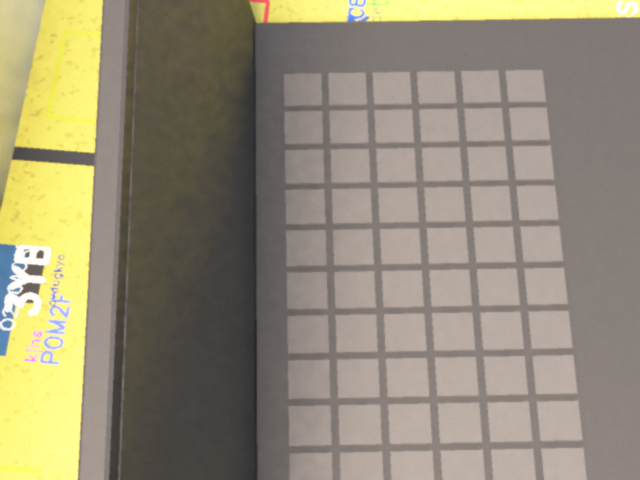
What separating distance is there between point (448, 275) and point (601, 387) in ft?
0.244

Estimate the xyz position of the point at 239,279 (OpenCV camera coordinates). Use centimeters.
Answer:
(-3.0, 1.5, 57.1)

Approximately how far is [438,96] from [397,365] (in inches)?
4.94

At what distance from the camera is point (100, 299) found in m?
0.394

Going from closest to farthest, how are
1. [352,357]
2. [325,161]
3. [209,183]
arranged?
[209,183]
[352,357]
[325,161]

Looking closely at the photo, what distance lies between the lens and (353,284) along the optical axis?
61.0 cm

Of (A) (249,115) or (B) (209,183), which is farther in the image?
(A) (249,115)

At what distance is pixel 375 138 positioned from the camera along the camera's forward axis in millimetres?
643

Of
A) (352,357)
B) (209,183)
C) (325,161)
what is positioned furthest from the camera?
(325,161)

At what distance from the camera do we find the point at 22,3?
0.647 metres

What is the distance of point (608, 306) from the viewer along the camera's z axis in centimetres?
60.7

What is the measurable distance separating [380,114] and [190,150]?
16.1 cm

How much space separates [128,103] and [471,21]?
278mm

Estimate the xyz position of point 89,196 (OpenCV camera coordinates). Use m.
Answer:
(-0.097, -0.018, 0.643)

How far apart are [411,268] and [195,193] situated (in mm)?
137

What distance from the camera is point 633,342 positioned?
1.969ft

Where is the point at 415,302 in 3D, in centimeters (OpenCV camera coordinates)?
(3.8, 2.5, 60.7)

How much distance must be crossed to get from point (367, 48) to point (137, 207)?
26.1 centimetres

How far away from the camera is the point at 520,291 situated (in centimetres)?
61.0

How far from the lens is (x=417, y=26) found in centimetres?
66.9

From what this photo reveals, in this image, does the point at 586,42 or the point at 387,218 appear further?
the point at 586,42

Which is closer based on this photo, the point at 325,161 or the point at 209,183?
the point at 209,183

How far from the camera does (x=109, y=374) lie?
38.4 centimetres
